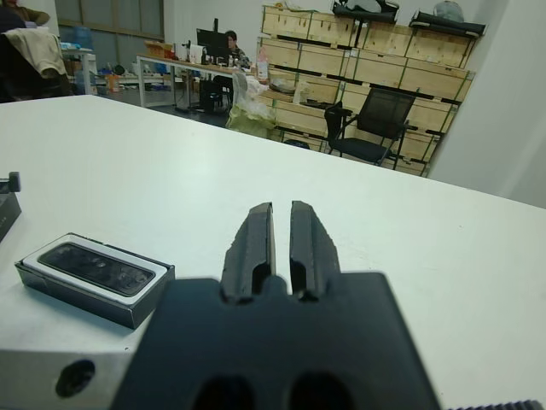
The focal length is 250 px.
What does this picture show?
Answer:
A dark two-fingered gripper is held over a white table with a small dark-sided box on it, while desks, a black chair and stacked wooden crates stand in the background.
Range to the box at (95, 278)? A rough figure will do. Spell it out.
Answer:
Nineteen centimetres
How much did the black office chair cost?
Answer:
The photo doesn't show what the chair cost, so I can't tell.
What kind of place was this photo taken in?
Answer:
An indoor office or workshop
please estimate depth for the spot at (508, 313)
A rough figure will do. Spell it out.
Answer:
Twenty-six centimetres
